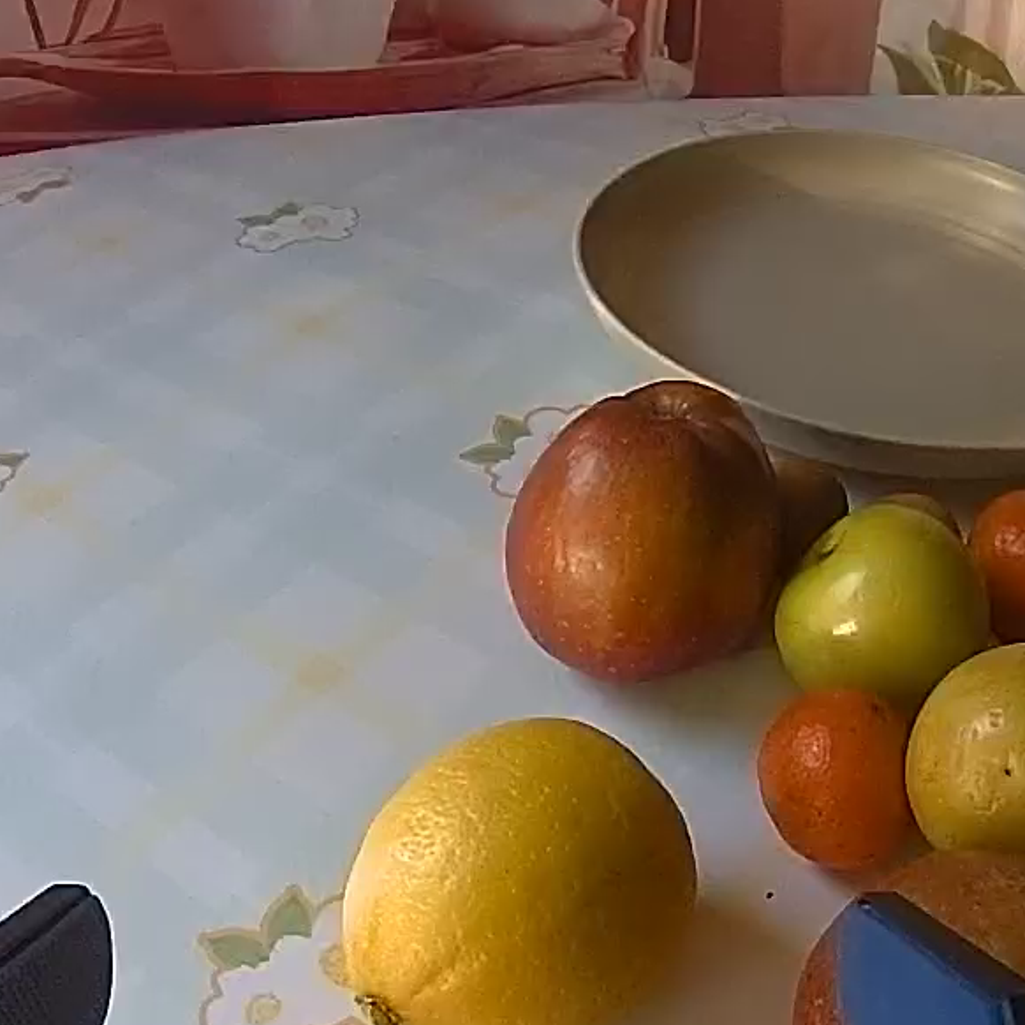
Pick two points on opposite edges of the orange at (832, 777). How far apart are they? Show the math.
True size ≈ 3.4 cm
Edge pixels: (830, 689), (836, 868)
Size in pixels = √((836 − 830)² + (868 − 689)²) = 179 px
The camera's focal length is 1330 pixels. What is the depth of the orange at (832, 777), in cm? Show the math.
Depth = focal length × true size ÷ size in pixels = 1330 × 3.4 ÷ 179 = 25.3 cm
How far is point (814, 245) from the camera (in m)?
0.415
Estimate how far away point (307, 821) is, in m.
0.261
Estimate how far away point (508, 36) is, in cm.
60.5
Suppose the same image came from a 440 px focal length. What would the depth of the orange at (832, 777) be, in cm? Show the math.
Depth = focal length × true size ÷ size in pixels = 440 × 3.4 ÷ 179 = 8.4 cm
